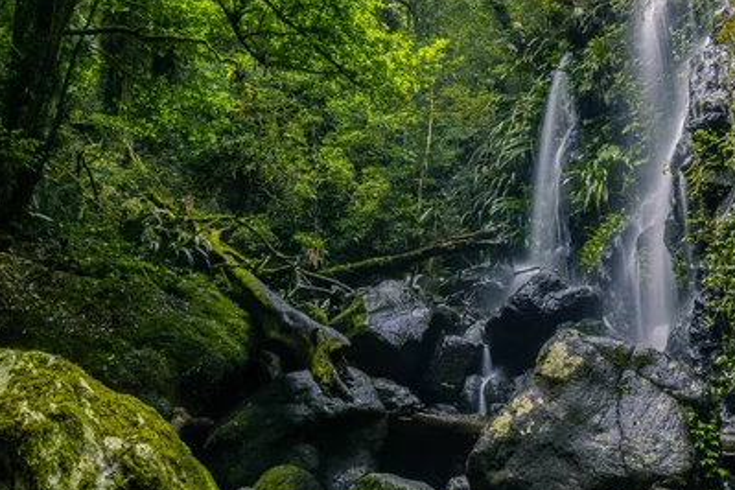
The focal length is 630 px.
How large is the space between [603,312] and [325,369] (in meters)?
5.42

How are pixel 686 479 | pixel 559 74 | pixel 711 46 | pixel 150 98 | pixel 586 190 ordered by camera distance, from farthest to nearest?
pixel 559 74 → pixel 586 190 → pixel 711 46 → pixel 150 98 → pixel 686 479

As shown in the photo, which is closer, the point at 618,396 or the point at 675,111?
the point at 618,396

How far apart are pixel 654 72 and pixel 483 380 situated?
6.99 meters

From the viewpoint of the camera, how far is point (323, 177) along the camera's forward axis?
12.7 metres

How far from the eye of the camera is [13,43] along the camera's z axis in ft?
20.4

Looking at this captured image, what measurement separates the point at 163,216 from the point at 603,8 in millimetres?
10425

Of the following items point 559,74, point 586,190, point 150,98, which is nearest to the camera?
point 150,98

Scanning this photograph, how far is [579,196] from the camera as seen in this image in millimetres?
12115

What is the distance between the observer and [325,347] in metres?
7.10

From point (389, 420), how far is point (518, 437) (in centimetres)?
237

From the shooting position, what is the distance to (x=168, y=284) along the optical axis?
711 cm

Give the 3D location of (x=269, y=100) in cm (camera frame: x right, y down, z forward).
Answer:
(-196, -295, 1288)

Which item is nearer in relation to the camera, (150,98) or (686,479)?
(686,479)

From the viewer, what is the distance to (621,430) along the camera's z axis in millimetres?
5073

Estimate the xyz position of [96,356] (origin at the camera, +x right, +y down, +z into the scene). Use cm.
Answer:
(-239, 98, 595)

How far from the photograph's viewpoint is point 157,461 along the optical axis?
127 inches

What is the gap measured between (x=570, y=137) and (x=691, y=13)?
137 inches

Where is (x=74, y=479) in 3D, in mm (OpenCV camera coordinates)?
(-1221, 981, 2857)

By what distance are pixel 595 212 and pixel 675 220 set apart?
299 cm

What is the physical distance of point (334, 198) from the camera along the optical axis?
44.0 feet

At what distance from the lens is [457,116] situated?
15704 millimetres

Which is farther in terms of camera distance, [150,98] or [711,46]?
[711,46]
